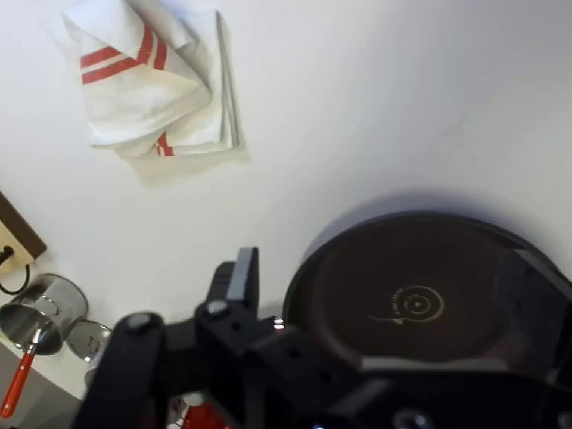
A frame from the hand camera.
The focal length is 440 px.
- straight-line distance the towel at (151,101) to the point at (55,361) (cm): 53.5
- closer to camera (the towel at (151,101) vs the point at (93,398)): point at (93,398)
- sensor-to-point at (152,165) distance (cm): 51.1
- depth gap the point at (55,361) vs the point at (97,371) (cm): 64.0
